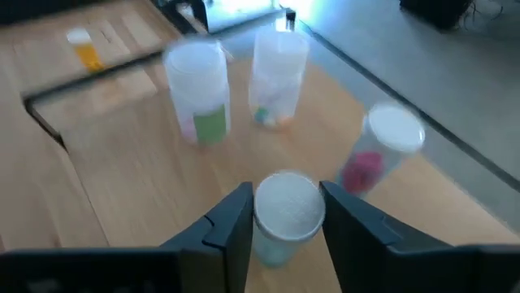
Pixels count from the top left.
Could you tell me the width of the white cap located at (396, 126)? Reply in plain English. Edge to edge, the white cap located at (396, 126) spans 2.7 centimeters.
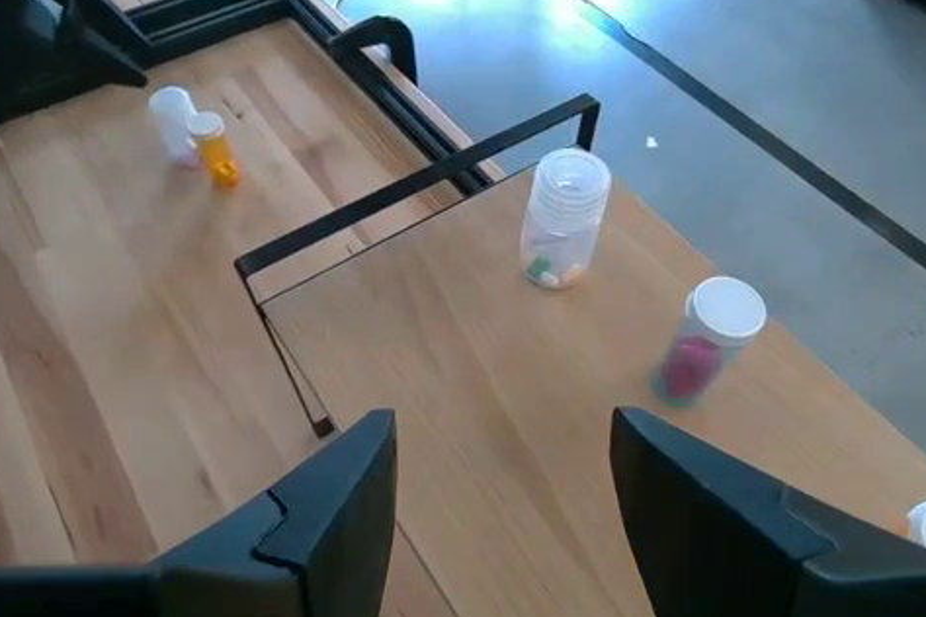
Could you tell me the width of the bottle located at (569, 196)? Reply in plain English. Edge to edge, the bottle located at (569, 196) spans 3.2 centimeters.
